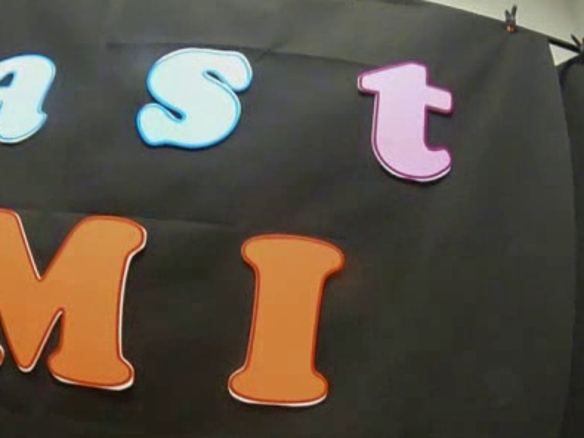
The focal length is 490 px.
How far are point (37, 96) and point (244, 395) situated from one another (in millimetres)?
731

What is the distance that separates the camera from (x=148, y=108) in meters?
0.823

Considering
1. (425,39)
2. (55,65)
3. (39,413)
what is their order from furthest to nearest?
(425,39) → (55,65) → (39,413)

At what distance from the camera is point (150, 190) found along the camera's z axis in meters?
0.784

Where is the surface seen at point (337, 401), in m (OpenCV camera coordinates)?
(0.075, 0.337, 0.723)

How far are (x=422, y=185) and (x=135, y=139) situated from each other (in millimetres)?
533

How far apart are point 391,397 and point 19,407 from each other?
644mm

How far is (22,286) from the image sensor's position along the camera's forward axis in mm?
694

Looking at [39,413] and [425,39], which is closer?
[39,413]

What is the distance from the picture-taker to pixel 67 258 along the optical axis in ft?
2.371

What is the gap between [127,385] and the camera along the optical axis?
690 millimetres

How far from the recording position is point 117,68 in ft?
2.758

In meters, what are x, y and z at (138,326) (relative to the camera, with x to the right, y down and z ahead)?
(-0.250, 0.188, 0.720)

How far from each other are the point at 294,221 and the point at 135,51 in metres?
0.505

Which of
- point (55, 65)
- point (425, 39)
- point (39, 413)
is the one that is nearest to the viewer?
point (39, 413)

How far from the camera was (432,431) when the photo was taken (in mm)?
723

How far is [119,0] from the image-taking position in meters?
0.893

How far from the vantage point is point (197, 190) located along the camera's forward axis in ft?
2.628

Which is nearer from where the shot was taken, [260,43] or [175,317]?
[175,317]

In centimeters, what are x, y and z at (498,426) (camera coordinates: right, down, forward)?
(38.7, 42.3, 74.0)

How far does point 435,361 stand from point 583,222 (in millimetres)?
506

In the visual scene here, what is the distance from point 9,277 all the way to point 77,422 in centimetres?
29.7

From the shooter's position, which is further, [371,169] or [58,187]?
[371,169]
